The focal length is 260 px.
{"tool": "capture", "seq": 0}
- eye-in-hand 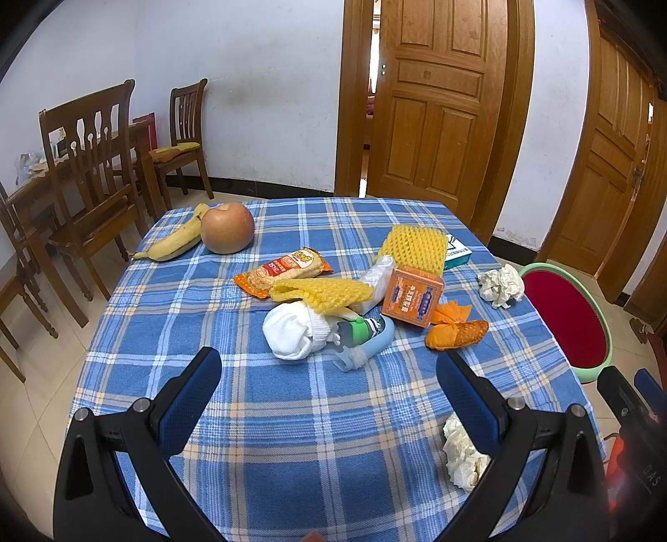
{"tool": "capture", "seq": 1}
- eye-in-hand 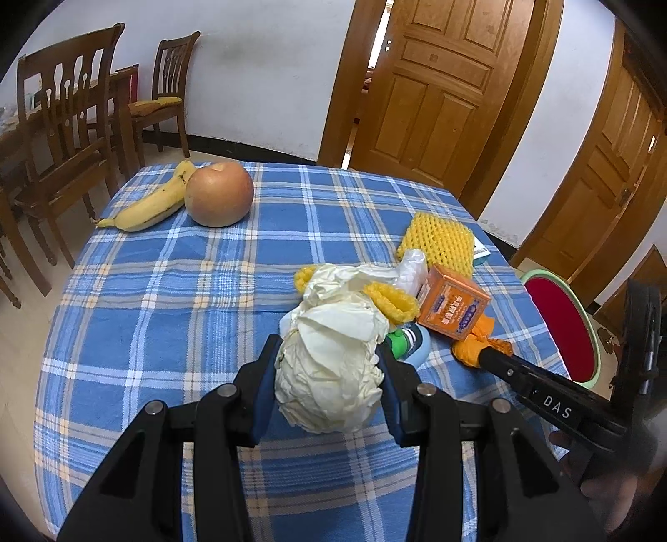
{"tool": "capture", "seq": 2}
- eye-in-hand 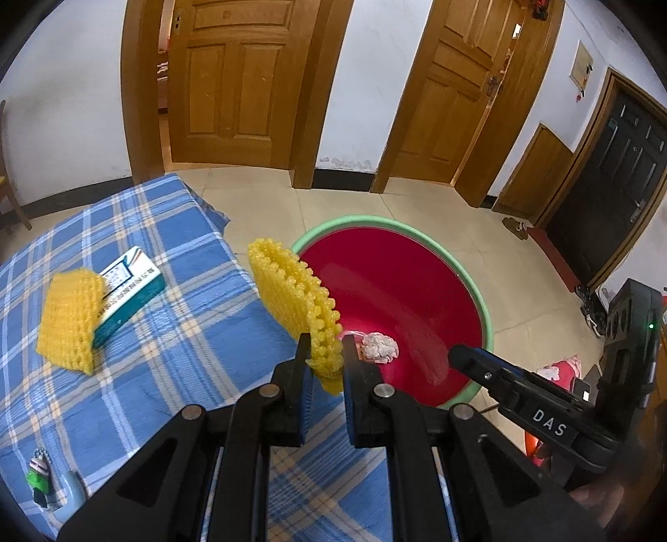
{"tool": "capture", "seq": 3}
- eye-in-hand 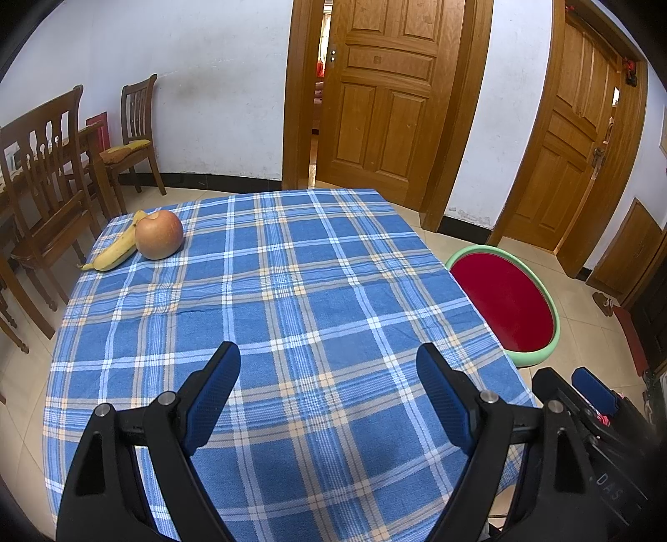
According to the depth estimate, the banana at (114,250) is twenty-seven centimetres from the camera.
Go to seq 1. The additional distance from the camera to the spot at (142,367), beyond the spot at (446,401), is seven centimetres.
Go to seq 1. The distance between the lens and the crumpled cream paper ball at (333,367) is nine centimetres.
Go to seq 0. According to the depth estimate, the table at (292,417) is seventeen centimetres from the camera.
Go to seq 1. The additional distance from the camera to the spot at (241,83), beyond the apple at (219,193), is ninety-one centimetres.
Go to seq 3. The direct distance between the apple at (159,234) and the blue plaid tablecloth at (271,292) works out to seventeen centimetres.
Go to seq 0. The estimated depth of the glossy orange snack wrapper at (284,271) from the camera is twenty-seven centimetres.
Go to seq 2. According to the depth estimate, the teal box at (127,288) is fifteen centimetres from the camera.
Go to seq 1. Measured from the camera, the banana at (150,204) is twenty-one centimetres away.
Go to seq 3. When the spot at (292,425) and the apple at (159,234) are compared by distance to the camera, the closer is the spot at (292,425).
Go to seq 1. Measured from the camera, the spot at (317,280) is twelve centimetres away.
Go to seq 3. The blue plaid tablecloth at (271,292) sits twenty-nine centimetres from the camera.
